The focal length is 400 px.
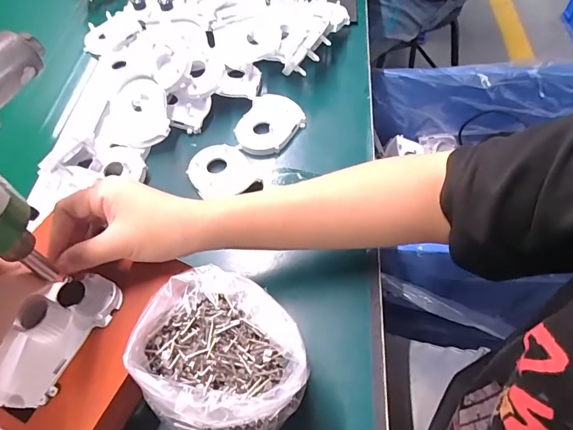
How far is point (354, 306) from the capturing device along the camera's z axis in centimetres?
37.5

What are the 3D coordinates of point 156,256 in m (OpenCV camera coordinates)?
(-0.096, 0.031, 0.298)

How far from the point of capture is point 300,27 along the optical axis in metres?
0.538

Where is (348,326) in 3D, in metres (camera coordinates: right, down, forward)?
(0.056, 0.101, 0.366)

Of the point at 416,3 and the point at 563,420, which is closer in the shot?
the point at 563,420

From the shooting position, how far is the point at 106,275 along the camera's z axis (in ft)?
1.018

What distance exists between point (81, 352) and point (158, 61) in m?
0.332

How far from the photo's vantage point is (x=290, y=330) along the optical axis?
0.861ft

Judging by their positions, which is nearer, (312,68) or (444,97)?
(312,68)

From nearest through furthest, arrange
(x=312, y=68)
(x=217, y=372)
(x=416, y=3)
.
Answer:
(x=217, y=372)
(x=312, y=68)
(x=416, y=3)

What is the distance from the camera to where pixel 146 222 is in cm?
28.8

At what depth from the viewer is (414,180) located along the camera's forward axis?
0.331 m

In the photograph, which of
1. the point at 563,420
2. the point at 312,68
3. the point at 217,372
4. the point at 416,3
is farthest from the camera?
the point at 416,3

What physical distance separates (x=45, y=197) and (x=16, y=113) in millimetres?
1422

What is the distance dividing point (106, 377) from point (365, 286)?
0.744 feet

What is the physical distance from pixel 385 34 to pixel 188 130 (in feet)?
2.346

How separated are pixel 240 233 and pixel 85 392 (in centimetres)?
15.3

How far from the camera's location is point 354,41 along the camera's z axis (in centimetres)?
58.2

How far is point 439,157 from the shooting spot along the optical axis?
34.1cm

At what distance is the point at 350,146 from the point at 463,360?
30.6cm

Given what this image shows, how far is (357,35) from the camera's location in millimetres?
588

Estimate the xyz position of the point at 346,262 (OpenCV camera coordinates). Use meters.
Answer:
(0.059, 0.046, 0.395)

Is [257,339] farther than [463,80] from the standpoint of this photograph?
No
